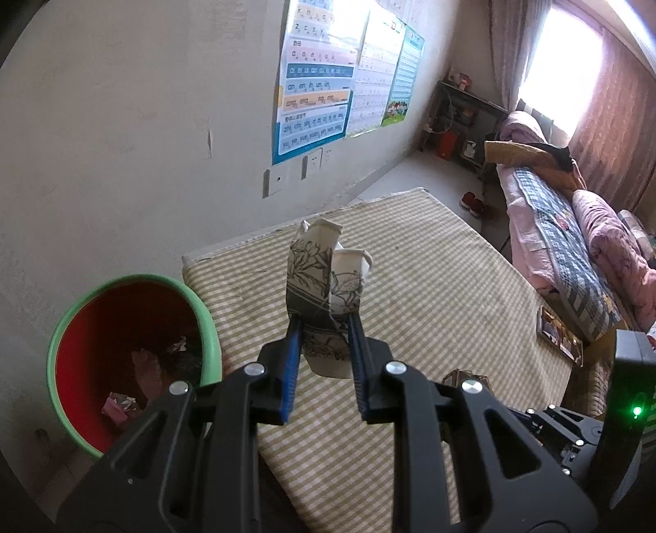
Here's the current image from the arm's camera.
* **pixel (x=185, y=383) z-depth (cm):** 6.9
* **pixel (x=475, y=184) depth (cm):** 187.6
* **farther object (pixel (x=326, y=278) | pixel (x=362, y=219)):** pixel (x=362, y=219)
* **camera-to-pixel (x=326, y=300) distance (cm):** 11.5
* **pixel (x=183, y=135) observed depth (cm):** 37.8
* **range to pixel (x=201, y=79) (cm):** 33.1
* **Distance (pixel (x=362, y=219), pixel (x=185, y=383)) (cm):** 40.8
